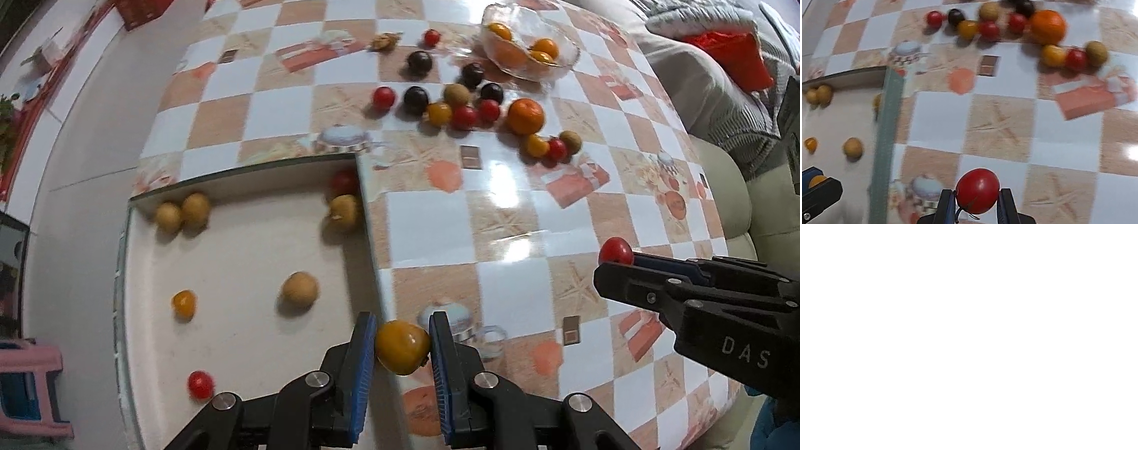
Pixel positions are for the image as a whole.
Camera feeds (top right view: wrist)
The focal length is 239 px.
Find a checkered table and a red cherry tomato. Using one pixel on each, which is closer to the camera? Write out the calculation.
Checkered table: pixel (1097, 183), depth ≈ 19.4 cm
Red cherry tomato: pixel (978, 191), depth ≈ 11.0 cm
Depths: 11.0 < 19.4
Closer to the camera: red cherry tomato
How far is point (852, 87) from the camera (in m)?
0.298
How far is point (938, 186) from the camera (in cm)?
23.7
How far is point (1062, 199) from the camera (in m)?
0.201
